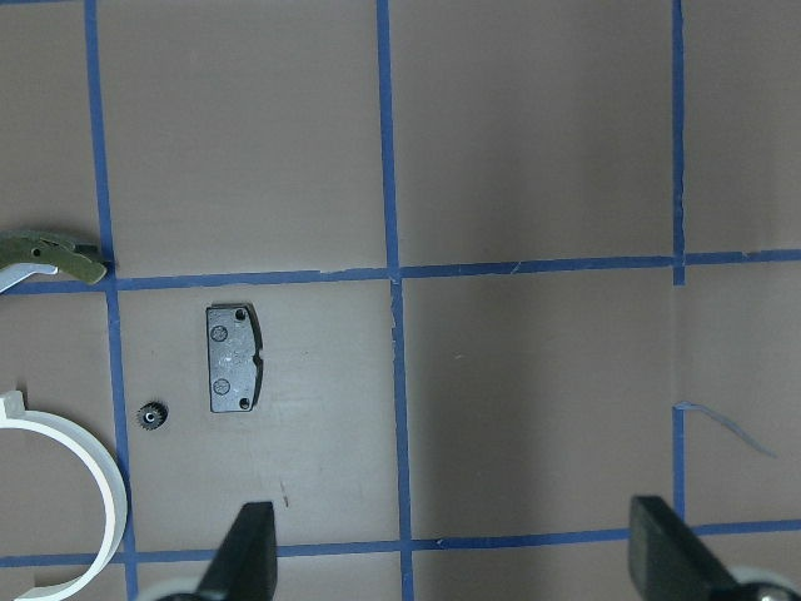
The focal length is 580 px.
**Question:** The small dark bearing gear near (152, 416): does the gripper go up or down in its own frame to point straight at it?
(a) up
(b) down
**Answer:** (b)

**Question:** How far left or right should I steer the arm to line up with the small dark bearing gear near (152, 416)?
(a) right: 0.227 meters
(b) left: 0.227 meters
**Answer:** (b)

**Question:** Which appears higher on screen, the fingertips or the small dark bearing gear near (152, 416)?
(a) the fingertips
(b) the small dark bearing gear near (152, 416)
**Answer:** (b)

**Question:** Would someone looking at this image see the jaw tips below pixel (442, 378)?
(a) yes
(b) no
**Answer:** (a)

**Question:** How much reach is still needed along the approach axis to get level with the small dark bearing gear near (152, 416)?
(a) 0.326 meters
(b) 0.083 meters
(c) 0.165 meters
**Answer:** (a)

